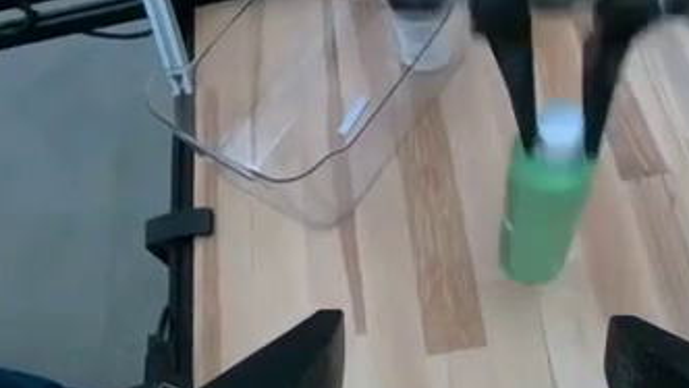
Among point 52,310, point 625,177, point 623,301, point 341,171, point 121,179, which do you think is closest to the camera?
point 623,301

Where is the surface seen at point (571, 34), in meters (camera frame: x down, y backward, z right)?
(-0.147, -0.610, 0.210)

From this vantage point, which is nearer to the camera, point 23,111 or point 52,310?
point 52,310

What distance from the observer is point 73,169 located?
183.4 cm

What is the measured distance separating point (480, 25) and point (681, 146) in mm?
290

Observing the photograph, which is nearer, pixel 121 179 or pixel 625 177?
pixel 625 177

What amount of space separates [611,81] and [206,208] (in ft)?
1.239

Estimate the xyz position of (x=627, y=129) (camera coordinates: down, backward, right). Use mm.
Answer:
(-55, -552, 240)

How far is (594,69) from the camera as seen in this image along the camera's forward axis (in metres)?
0.334

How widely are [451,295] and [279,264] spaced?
0.147m

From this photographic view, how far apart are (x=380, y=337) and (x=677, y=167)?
277 millimetres

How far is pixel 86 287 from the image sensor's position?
165.6cm

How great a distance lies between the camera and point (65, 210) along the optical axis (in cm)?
178.0

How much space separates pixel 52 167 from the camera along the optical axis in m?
1.855

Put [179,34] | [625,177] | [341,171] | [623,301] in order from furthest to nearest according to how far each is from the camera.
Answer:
[179,34]
[341,171]
[625,177]
[623,301]

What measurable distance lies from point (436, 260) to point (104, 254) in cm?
132.1

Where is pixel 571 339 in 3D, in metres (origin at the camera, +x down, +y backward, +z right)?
(0.108, -0.484, 0.170)

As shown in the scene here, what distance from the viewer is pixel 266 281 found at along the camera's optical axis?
56.5cm

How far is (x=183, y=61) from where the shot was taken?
26.65 inches

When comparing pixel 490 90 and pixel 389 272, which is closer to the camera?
pixel 389 272

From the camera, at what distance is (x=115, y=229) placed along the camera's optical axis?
1.716 meters

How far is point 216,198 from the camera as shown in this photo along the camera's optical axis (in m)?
0.615

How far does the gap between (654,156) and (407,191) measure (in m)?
0.207
